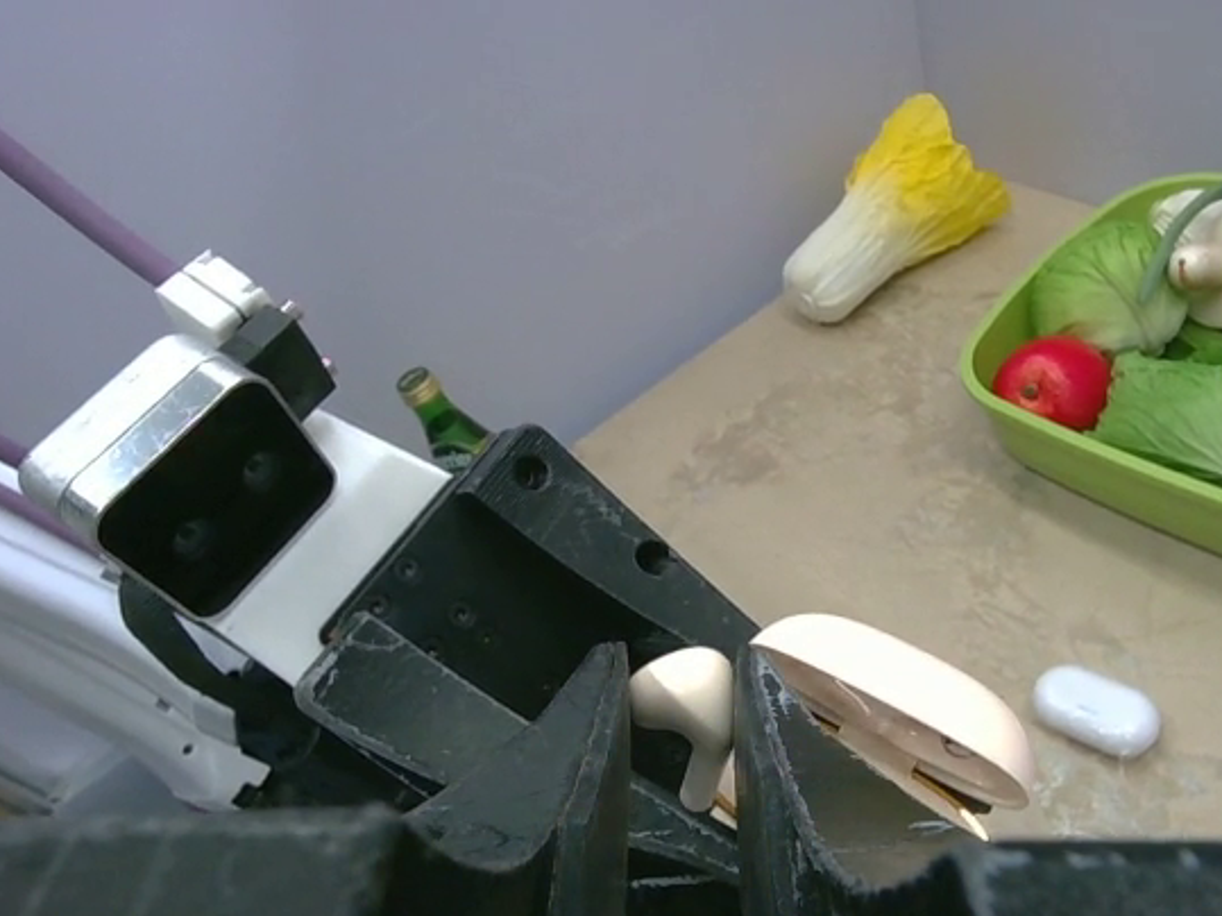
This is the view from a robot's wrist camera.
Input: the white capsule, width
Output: 0.038 metres
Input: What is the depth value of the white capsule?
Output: 0.486 metres
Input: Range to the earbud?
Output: 0.139 metres
